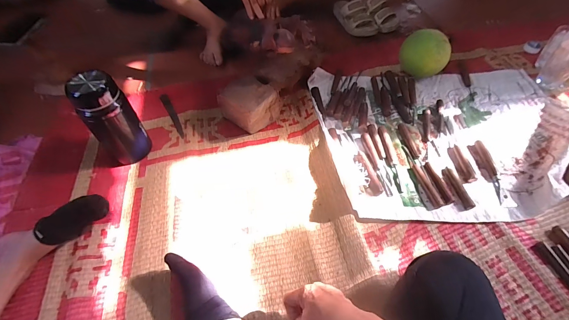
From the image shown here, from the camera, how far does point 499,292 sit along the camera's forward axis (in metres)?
0.529

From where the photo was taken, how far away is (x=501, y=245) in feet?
1.887

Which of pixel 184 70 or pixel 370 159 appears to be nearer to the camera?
pixel 370 159

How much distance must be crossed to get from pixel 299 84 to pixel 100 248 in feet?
1.993

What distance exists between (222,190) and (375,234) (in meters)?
0.348

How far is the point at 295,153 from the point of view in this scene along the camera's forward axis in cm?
72.3

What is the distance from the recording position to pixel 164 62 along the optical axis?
0.940m

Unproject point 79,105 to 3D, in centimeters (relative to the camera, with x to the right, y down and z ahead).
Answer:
(-39.9, -10.6, 57.4)

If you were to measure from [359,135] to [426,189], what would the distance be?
200 millimetres

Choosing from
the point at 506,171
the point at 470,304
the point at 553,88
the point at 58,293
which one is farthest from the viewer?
the point at 553,88

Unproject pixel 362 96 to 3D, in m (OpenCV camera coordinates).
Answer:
(0.218, -0.179, 0.815)

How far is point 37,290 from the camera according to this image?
0.543 metres

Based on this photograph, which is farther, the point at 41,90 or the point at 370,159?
the point at 41,90

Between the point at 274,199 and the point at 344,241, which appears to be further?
the point at 274,199

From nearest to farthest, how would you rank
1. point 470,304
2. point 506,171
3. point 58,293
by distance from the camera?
point 470,304, point 58,293, point 506,171

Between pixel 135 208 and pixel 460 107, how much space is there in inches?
33.63

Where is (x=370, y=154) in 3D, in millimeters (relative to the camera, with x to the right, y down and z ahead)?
(206, -15, 700)

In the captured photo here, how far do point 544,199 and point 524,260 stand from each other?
0.497 ft

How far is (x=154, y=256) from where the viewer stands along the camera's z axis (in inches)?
22.93

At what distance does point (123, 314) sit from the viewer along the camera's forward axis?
1.718 feet

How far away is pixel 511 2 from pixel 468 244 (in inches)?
42.92

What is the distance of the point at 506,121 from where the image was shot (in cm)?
75.4

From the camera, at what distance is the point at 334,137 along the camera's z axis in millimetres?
725
